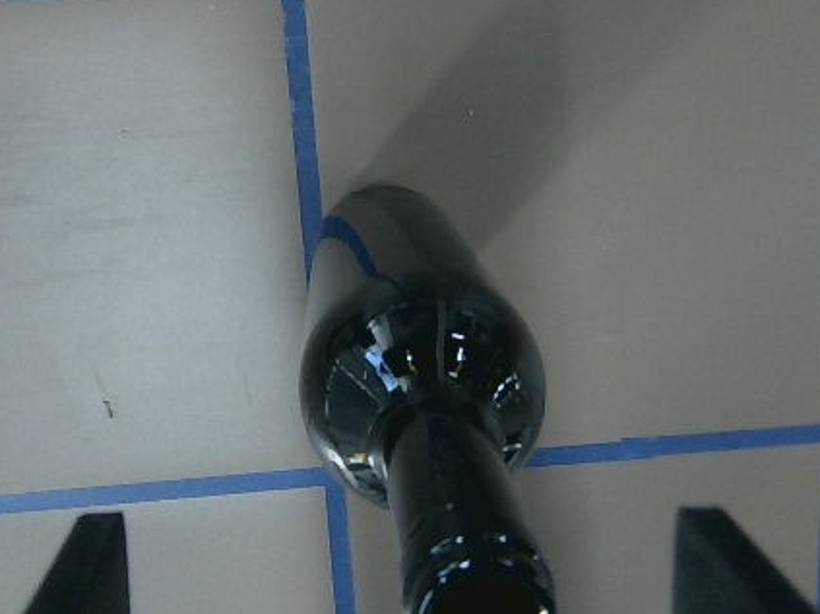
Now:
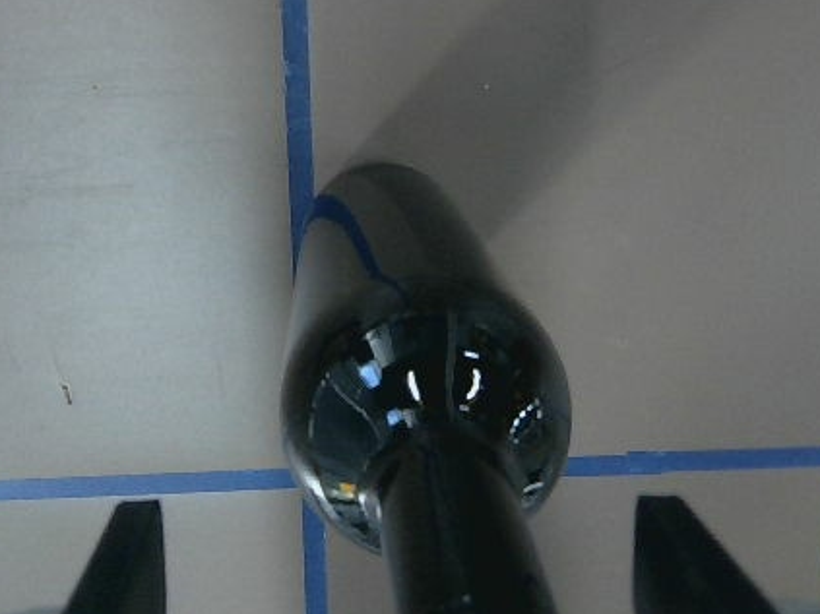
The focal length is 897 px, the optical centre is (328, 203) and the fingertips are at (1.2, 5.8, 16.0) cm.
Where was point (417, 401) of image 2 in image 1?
[412, 372]
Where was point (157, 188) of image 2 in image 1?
[183, 218]
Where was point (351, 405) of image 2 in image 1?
[360, 386]
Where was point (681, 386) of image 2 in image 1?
[666, 375]
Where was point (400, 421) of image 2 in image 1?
[397, 387]
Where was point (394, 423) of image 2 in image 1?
[392, 389]
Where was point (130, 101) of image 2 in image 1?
[156, 142]
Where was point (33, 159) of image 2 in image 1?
[71, 197]
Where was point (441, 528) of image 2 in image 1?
[430, 462]
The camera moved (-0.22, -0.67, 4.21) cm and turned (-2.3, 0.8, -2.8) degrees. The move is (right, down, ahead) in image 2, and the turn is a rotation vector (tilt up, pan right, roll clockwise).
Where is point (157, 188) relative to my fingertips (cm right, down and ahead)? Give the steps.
In image 1: (183, 218)
Lens distortion: small
Without the rotation = (183, 218) rotated by (2.3, -0.8, 2.8) degrees = (170, 175)
Parallax in x = 170 - 157 = 13 px
Pixels from centre = 170 - 328 = -158 px
Depth = (focal length × move right - pixels from centre × move ahead) / parallax = (897 × (-0.22) - (-158) × 4.21) / 13 = (-197.34 - (-665.18)) / 13 = 467.84 / 13 = 36.0 cm
Right of the camera = (x - centre x) × depth / focal length = (157 - 328) × 36.0 / 897 = -6.9 cm
Down from the camera = (y - centre y) × depth / focal length = (188 - 203) × 36.0 / 897 = -0.6 cm
From the fingertips = (right, down, depth) - fingertips = (-6.9, -0.6, 36.0) - (1.2, 5.8, 16.0) = (-8.1, -6.4, 20.0) cm
Would closing now pinch that exact spot? no
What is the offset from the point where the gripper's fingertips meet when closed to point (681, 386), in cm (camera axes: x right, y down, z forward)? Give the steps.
In image 1: (666, 375)
Lens distortion: small
Without the rotation = (666, 375) rotated by (2.3, -0.8, 2.8) degrees = (642, 353)
Parallax in x = 642 - 681 = -39 px
Pixels from centre = 642 - 328 = 314 px
Depth = (focal length × move right - pixels from centre × move ahead) / parallax = (897 × (-0.22) - 314 × 4.21) / (-39) = (-197.34 - 1321.94) / (-39) = -1519.28 / (-39) = 39.0 cm
Right of the camera = (x - centre x) × depth / focal length = (681 - 328) × 39.0 / 897 = 15.3 cm
Down from the camera = (y - centre y) × depth / focal length = (386 - 203) × 39.0 / 897 = 8.0 cm
From the fingertips = (right, down, depth) - fingertips = (15.3, 8.0, 39.0) - (1.2, 5.8, 16.0) = (14.1, 2.2, 23.0) cm
Would closing now pinch that exact spot? no
